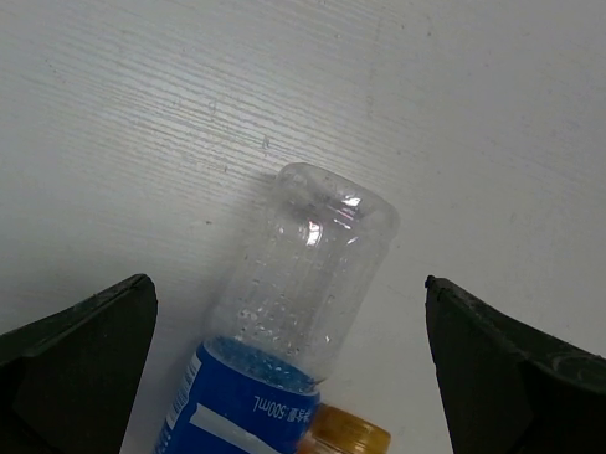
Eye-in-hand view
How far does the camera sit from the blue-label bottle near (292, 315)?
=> 269 mm
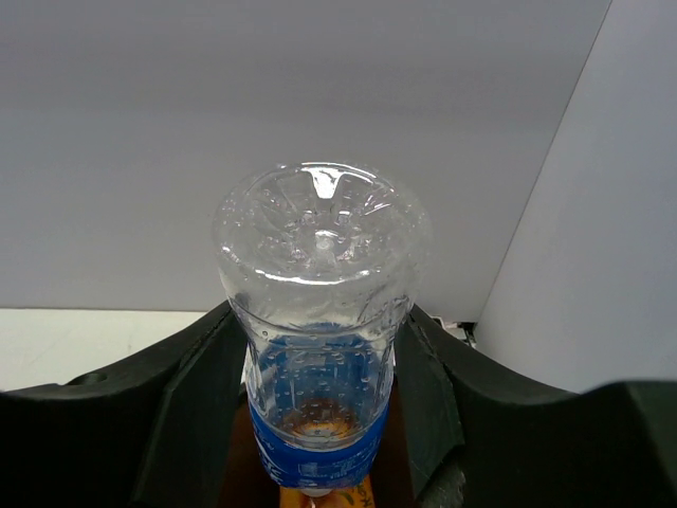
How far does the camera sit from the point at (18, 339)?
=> 557 mm
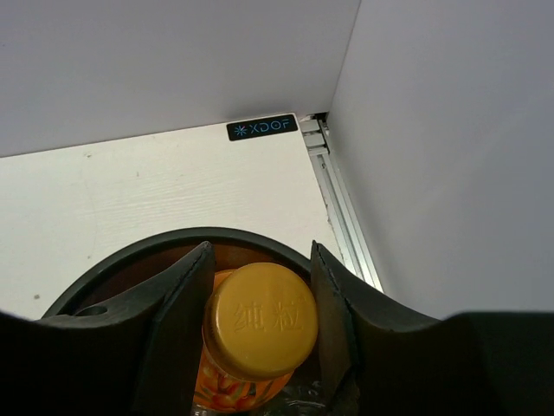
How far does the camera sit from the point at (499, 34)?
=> 232 mm
